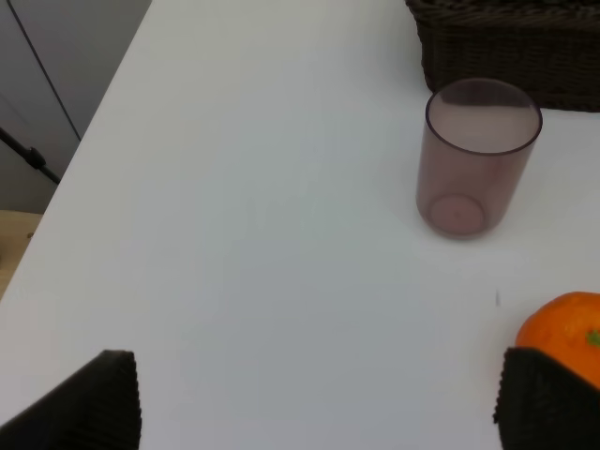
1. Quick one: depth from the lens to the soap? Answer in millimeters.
No soap in view, so I can't say.
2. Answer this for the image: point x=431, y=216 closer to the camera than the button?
The camera can't see the button from here.
